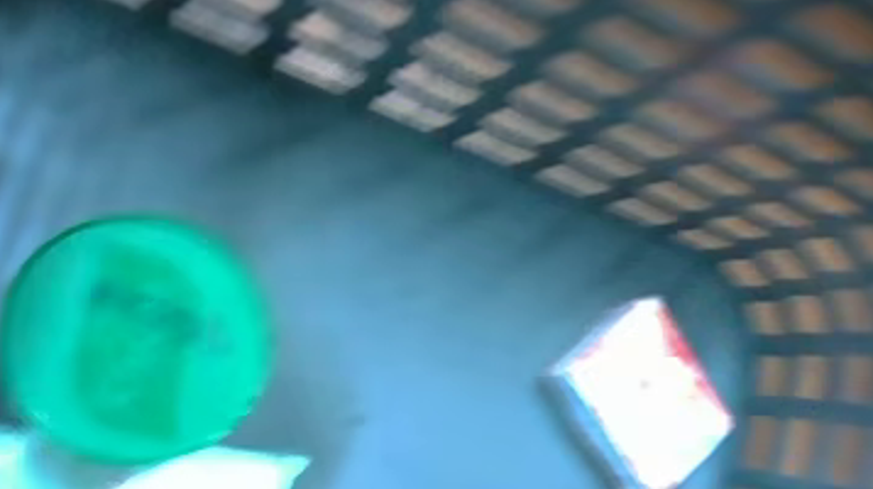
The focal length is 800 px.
The small box: how wide (cm)? Number only. 6.3
camera to the small box distance pls
Use cm. Number only. 34.4
